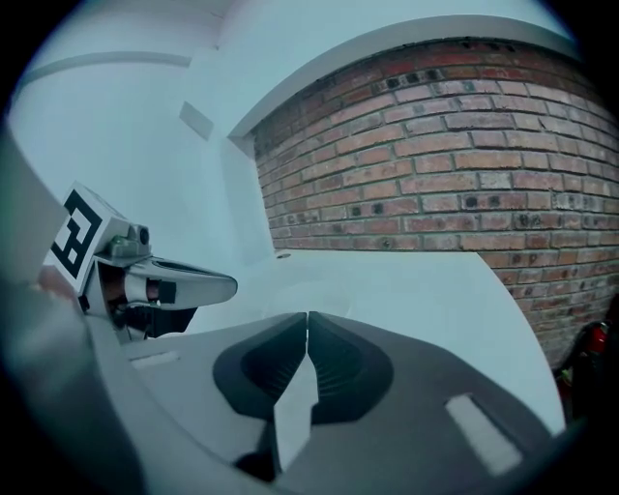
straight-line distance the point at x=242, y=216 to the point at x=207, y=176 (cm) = 28.3
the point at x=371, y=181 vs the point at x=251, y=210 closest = point at x=371, y=181
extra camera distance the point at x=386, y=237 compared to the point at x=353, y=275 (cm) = 8.6
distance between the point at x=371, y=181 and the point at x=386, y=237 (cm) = 18.9
